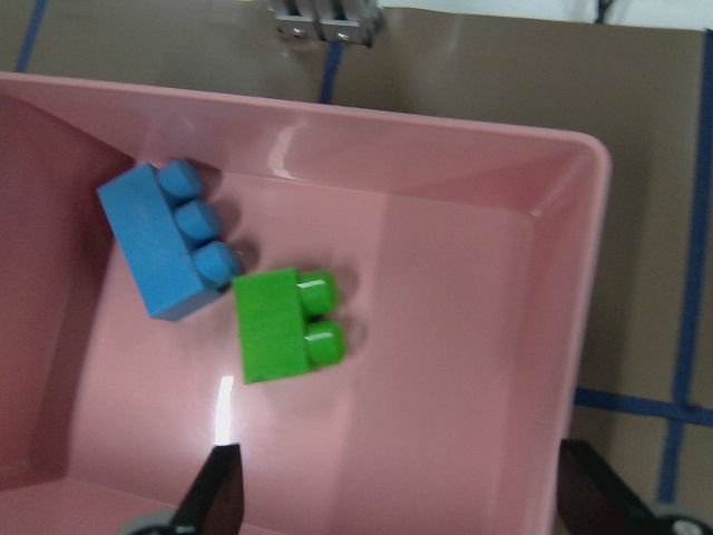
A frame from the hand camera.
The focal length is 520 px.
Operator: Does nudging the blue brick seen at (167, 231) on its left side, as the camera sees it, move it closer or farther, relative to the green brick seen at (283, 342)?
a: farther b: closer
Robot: b
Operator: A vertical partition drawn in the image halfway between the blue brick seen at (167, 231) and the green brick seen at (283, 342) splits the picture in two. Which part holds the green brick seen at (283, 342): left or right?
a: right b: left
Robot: a
